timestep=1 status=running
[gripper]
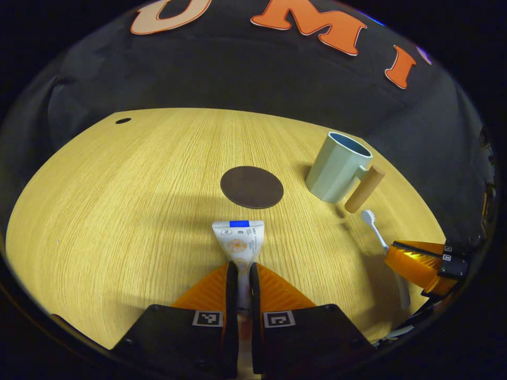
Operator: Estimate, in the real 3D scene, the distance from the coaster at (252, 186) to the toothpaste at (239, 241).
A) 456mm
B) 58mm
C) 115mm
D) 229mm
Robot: C) 115mm
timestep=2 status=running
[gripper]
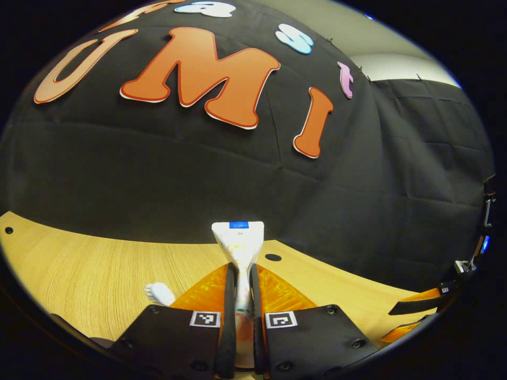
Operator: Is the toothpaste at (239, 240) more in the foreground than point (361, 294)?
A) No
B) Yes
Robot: B) Yes
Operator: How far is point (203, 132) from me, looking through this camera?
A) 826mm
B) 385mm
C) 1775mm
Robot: B) 385mm
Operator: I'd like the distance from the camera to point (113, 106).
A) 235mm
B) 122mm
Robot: A) 235mm
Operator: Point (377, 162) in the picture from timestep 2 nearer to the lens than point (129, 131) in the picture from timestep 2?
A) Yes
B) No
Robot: B) No
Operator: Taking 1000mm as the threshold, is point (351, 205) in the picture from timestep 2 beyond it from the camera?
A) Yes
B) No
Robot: B) No
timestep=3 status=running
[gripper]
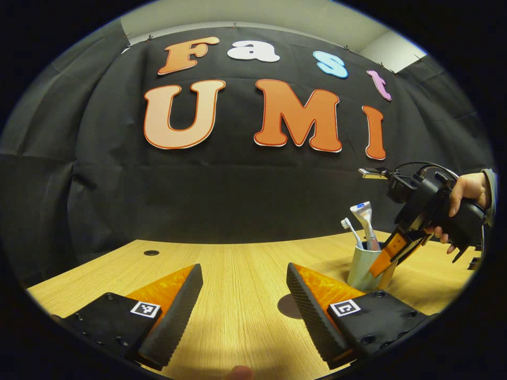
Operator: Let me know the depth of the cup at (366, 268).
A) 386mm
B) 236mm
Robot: B) 236mm
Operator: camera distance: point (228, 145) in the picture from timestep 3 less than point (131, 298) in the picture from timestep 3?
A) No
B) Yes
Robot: A) No
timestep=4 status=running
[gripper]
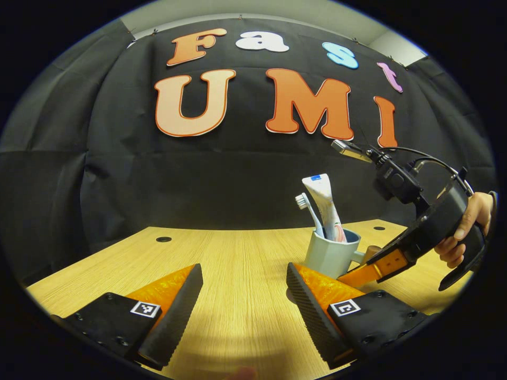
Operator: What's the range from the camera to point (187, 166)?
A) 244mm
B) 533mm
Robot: B) 533mm
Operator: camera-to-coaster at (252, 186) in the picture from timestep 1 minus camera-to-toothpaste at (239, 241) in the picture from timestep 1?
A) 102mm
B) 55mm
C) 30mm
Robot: A) 102mm
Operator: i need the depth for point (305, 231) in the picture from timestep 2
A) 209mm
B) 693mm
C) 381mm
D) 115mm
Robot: B) 693mm
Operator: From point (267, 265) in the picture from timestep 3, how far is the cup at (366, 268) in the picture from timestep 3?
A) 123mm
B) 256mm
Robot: B) 256mm
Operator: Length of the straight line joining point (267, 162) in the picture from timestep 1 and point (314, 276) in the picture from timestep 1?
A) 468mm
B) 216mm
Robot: B) 216mm
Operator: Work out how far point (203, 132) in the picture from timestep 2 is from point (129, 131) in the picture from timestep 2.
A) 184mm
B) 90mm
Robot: A) 184mm
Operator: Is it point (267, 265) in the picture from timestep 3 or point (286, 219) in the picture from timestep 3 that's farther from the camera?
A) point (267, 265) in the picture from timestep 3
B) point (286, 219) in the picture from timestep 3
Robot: B) point (286, 219) in the picture from timestep 3
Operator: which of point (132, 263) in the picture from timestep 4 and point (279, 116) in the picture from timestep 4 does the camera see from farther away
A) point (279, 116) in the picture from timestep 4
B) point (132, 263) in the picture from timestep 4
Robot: A) point (279, 116) in the picture from timestep 4
